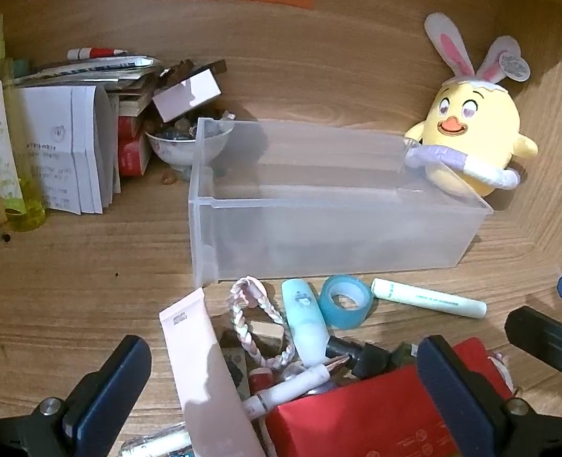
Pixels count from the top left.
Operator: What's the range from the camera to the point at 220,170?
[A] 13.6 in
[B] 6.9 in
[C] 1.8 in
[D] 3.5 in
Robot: A
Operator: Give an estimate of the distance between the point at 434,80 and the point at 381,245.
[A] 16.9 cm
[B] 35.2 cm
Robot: B
